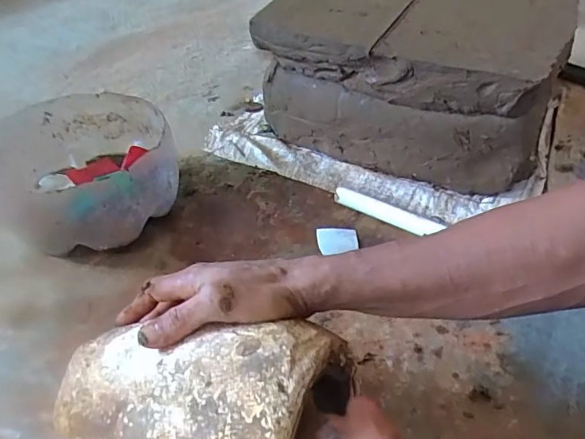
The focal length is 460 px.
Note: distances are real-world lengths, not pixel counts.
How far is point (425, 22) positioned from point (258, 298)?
1.645 ft

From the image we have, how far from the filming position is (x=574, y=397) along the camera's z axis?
1.529ft

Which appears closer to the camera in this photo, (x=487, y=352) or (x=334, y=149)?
(x=487, y=352)

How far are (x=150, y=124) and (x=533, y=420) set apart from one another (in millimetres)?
618

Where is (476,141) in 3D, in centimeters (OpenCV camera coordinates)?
(24.2, -10.3, 61.6)

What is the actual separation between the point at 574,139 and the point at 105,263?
76.0cm

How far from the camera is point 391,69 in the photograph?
595 mm

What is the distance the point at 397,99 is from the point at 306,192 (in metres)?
0.19

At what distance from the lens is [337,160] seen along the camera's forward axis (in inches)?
29.68

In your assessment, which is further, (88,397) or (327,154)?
(327,154)

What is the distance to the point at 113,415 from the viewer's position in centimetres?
32.8

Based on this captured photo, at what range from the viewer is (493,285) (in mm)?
324

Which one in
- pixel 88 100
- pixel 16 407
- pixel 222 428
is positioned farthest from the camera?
pixel 88 100

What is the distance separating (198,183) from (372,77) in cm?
31.0

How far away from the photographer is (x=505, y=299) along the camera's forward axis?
0.33 metres

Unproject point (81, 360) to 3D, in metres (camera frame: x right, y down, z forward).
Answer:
(-0.174, 0.116, 0.382)

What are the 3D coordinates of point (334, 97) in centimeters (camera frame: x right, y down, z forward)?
(6.2, -18.2, 69.3)

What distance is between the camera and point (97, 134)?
74.1 cm

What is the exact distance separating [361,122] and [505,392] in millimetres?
391

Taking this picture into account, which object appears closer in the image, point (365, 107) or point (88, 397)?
point (88, 397)

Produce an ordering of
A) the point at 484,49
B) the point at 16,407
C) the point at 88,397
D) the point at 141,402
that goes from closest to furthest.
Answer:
the point at 141,402, the point at 88,397, the point at 16,407, the point at 484,49

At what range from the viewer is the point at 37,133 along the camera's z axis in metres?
0.69

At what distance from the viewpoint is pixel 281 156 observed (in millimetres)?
768
